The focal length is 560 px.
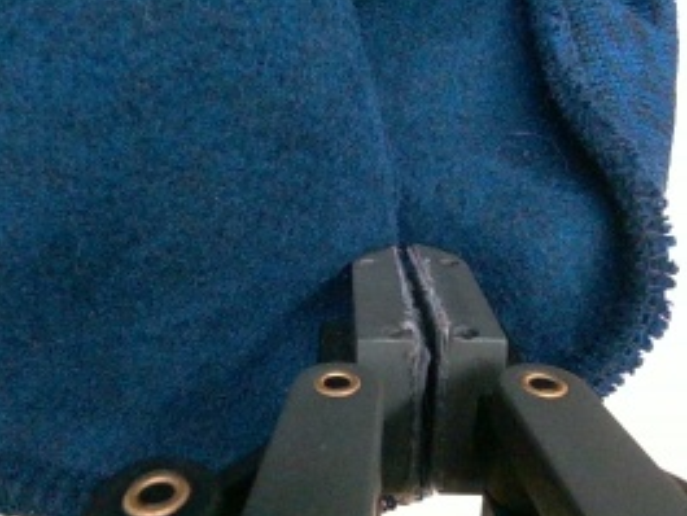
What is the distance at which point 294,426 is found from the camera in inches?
2.52

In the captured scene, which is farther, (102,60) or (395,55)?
(395,55)

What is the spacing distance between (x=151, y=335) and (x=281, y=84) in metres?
0.05

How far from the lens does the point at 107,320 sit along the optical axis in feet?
0.33

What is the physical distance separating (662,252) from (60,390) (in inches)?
4.34

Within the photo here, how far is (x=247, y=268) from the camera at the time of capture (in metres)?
0.10

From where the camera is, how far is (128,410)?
0.10m

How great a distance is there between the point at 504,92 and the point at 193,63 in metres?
0.06

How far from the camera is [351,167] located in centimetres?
9.9

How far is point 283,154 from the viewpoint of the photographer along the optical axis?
96 mm

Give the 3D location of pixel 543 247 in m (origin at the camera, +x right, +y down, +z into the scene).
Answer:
(0.038, -0.002, 0.106)

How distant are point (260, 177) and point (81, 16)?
1.42 inches

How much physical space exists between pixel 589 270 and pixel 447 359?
4.8cm

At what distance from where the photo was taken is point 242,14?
9.0 centimetres

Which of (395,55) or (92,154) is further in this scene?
(395,55)

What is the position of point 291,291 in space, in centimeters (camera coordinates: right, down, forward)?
(-0.9, 0.6, 10.2)

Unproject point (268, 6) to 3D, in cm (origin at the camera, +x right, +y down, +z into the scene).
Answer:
(-1.2, -4.0, 9.0)

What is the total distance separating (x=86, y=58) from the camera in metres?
0.09

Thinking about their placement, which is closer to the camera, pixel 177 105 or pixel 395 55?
pixel 177 105

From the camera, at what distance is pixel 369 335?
7.7 cm
